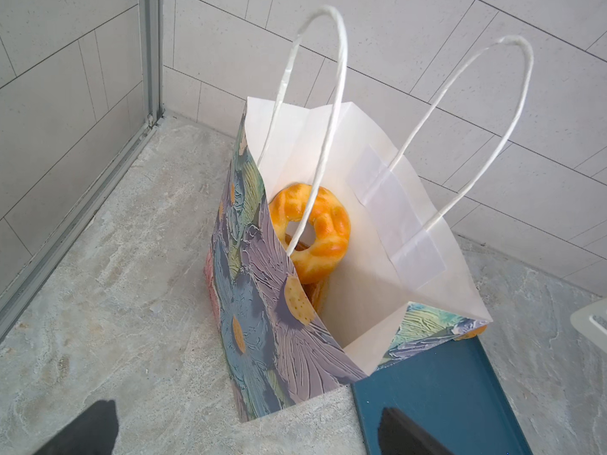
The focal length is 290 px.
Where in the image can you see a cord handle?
(325,147)

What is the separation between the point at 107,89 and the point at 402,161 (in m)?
0.463

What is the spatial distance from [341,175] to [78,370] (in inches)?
14.53

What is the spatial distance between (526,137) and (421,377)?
0.451 meters

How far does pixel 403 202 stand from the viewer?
0.953ft

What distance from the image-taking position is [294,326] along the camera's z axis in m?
0.184

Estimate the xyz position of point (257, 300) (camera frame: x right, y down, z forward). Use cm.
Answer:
(-3.8, 5.6, 22.5)

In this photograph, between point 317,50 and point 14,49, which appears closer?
point 14,49

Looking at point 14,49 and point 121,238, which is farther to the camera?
point 121,238

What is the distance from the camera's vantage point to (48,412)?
24.7cm

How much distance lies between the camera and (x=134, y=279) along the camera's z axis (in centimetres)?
36.1

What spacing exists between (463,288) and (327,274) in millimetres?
160

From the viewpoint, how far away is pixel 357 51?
1.738 feet

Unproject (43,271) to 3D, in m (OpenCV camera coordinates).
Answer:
(-0.357, 0.055, 0.329)

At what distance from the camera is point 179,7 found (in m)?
0.498

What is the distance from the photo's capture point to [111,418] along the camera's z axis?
2.95 inches

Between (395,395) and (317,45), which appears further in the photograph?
(317,45)

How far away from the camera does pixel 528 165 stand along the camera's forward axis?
65.8 centimetres
